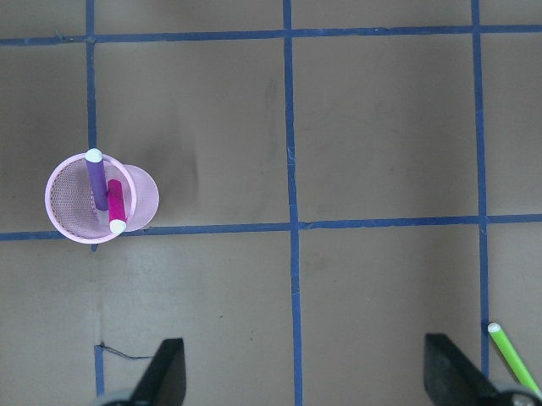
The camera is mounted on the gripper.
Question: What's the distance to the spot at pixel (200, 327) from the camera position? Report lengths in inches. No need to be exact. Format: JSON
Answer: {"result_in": 19}

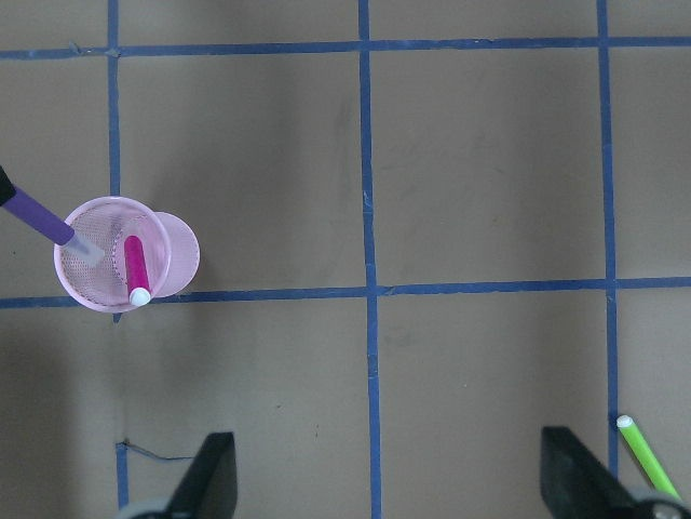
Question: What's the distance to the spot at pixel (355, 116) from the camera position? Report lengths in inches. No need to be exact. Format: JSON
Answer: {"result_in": 19}

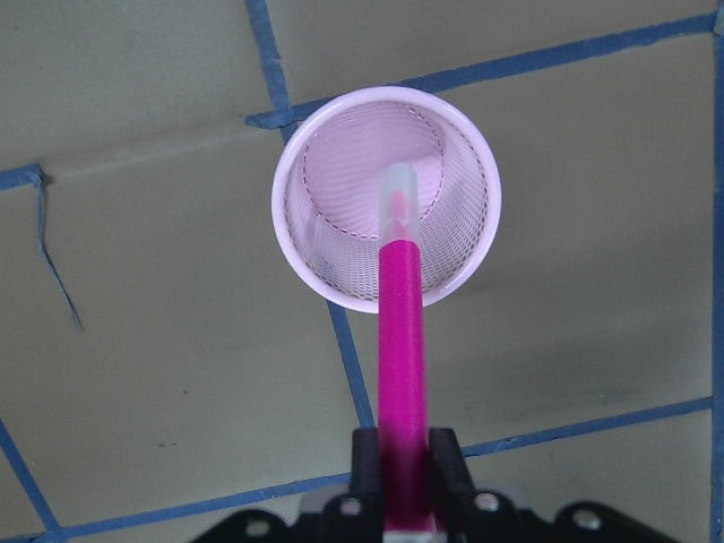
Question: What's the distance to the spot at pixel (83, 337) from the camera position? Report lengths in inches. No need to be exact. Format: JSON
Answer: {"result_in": 13}

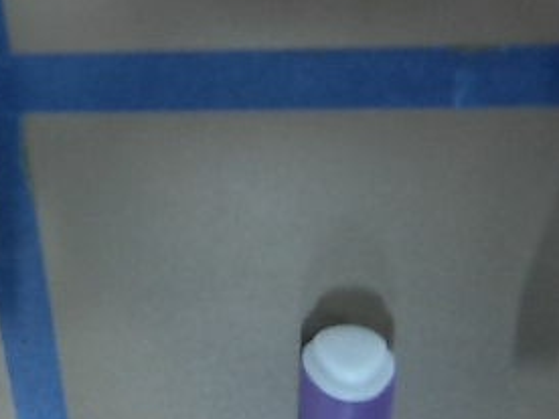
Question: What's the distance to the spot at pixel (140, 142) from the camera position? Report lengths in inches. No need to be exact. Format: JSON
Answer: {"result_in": 6}

